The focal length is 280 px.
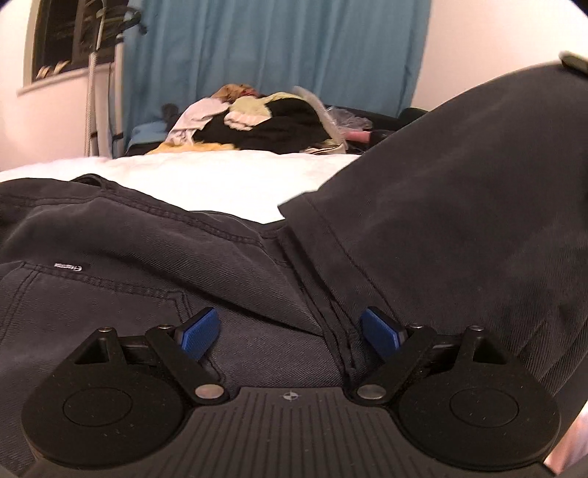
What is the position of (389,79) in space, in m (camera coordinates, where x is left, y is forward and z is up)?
(-0.631, 1.431, 1.056)

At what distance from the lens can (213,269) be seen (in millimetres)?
136

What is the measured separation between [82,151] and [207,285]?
155.9cm

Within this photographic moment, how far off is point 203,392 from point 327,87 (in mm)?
1626

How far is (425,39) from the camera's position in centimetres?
126.2

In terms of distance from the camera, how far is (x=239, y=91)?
1118 mm

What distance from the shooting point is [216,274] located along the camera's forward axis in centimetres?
13.5

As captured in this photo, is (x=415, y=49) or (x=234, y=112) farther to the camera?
(x=415, y=49)

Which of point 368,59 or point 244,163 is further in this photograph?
point 368,59

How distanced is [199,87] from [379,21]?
1.114 meters

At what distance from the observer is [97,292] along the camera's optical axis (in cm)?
12.9

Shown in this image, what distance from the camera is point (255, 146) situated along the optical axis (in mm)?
918

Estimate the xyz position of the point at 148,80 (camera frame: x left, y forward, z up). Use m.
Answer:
(0.683, 1.025, 0.805)

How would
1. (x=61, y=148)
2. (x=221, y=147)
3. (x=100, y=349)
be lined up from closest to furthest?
(x=100, y=349) → (x=221, y=147) → (x=61, y=148)

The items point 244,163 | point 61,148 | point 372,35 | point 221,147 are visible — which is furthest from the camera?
point 372,35

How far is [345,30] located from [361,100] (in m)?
0.457

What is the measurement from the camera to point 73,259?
0.139 meters

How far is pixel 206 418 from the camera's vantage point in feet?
0.165

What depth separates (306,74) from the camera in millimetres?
1280

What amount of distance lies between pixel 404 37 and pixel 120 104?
1.640 meters

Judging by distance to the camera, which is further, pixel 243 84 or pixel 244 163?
pixel 243 84

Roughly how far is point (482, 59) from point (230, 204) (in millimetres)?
1608

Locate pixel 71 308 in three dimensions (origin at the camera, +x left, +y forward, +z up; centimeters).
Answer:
(12.5, 11.8, -3.5)
